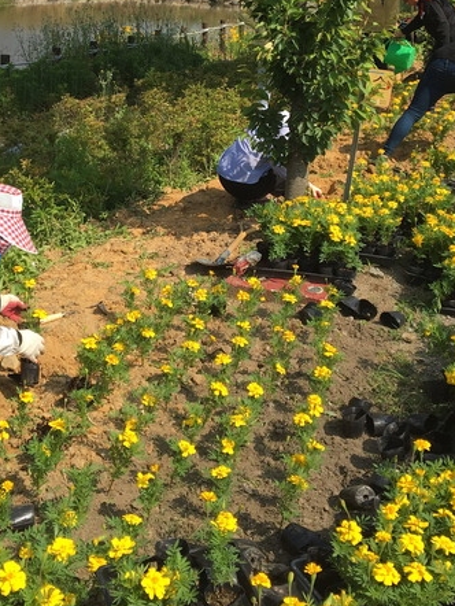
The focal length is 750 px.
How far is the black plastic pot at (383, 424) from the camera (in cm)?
359.6
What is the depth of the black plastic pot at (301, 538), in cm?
282.2
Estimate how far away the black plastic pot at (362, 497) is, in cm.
303.7
